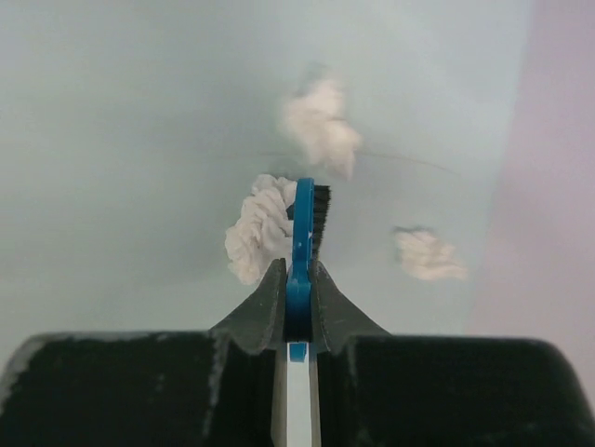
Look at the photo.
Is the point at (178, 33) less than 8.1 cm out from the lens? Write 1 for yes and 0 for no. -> 0
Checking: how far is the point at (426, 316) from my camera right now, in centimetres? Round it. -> Approx. 38 cm
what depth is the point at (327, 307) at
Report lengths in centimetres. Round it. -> Approx. 9 cm
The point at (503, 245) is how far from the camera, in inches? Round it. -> Approx. 16 in
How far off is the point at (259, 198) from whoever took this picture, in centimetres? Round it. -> Approx. 21 cm
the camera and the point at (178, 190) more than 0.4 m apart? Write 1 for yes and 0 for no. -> 0
